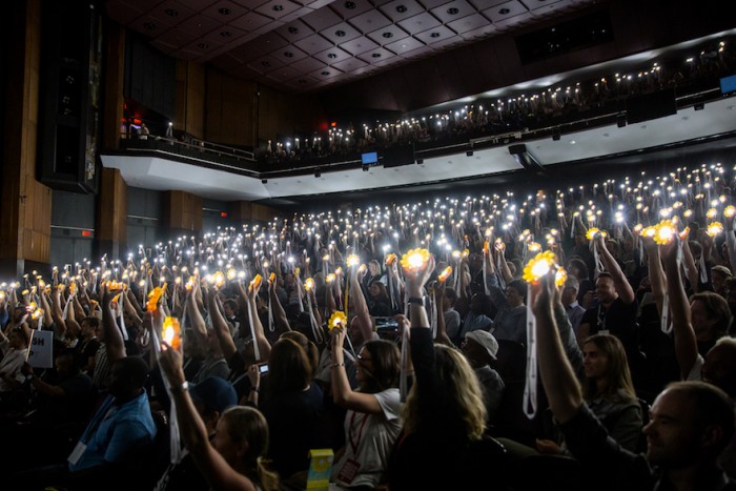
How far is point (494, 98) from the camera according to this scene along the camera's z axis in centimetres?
1970

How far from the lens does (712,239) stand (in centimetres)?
550

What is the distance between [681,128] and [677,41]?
350cm

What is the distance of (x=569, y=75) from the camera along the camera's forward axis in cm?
1761

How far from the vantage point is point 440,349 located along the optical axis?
201cm

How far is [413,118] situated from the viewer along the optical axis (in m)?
21.0

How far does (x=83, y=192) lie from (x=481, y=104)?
47.2 ft

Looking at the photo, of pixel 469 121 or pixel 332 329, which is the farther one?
pixel 469 121

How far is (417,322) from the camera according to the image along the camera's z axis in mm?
2025

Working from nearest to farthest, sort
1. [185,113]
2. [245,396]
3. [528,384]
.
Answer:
[528,384], [245,396], [185,113]

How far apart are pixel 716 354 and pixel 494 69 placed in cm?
1839

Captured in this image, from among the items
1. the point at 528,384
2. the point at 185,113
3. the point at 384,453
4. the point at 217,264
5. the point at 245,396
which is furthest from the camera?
the point at 185,113

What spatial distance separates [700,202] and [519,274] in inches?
251

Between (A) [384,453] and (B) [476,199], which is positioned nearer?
(A) [384,453]

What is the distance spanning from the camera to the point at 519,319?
4.48m

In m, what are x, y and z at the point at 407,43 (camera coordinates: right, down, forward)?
(1.46, -7.50, 18.72)

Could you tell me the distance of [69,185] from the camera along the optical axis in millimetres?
13789

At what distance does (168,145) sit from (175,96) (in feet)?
11.5

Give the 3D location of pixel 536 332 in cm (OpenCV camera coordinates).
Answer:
(57, 29, 169)

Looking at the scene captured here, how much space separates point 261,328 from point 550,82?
17361 mm

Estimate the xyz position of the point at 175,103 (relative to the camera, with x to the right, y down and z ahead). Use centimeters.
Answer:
(-753, -554, 1967)

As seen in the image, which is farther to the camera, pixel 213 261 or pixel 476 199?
pixel 476 199

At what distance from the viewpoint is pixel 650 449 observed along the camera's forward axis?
4.96 ft
